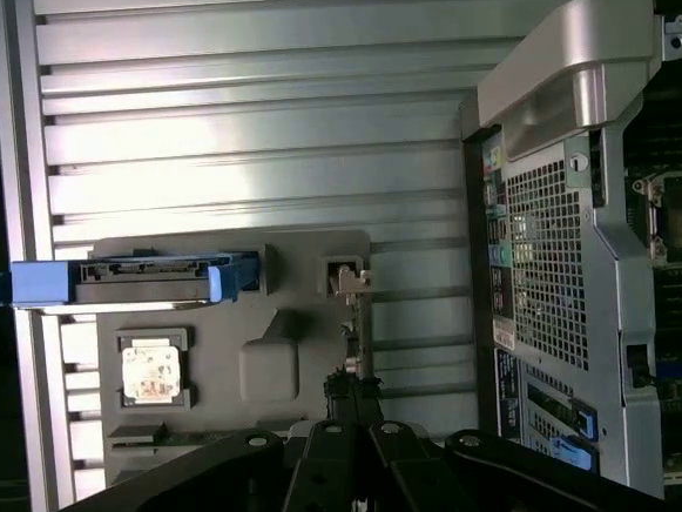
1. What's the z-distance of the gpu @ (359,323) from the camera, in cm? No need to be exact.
About 29 centimeters from the camera.
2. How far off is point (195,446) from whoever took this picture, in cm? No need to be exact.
Around 34 centimeters.
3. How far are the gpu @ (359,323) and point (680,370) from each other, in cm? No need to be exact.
Estimated: 27 centimeters.
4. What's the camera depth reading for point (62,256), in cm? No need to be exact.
That's 36 centimeters.
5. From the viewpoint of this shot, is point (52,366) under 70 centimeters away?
Yes
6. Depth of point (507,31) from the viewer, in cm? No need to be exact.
37 centimeters or so.
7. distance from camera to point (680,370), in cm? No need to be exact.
Point (680,370) sits about 37 centimeters away.
